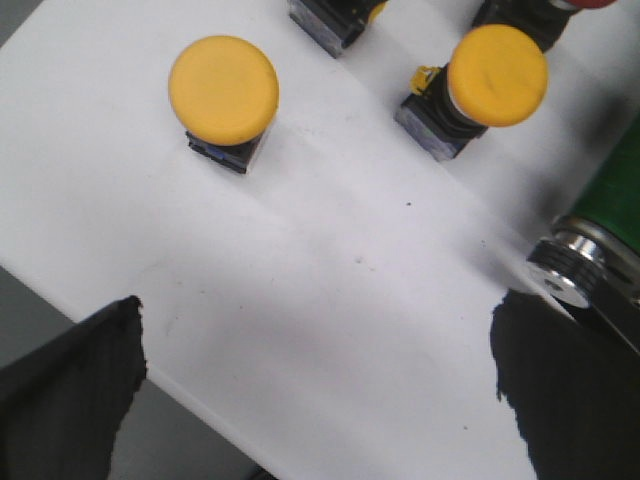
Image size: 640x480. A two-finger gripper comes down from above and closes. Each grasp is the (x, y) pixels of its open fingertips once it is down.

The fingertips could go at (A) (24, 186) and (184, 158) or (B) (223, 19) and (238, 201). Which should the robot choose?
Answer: B

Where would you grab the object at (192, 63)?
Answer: [[156, 130], [301, 92]]

